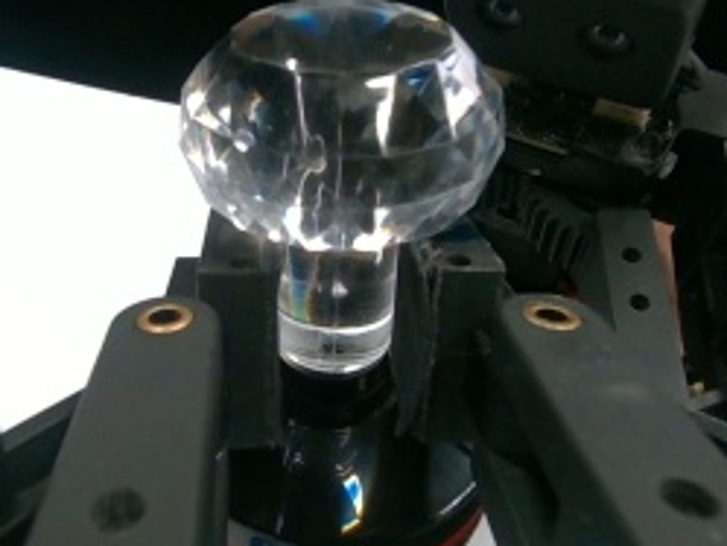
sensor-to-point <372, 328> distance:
93 millimetres
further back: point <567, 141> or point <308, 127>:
point <567, 141>
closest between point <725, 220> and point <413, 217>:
point <413, 217>
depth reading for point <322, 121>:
74 millimetres
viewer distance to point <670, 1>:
110 millimetres
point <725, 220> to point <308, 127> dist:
83 millimetres
